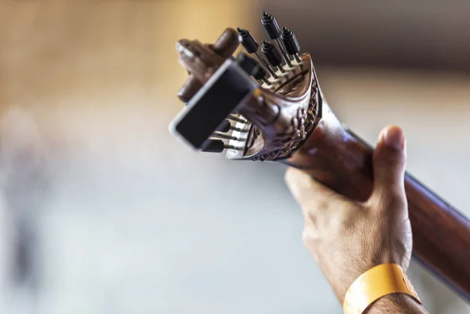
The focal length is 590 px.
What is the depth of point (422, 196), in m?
0.58
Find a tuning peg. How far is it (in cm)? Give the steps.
Location: (274, 34)
Endpoints: (263, 11), (291, 67)
Apparent size = √((291 - 263)² + (67 - 11)²) = 63 px
Actual size ≈ 5.1 cm
Depth = focal length · actual size / apparent size = 590 · 5.1 / 63 = 47.8 cm
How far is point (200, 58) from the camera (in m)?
0.40
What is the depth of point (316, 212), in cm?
59.0
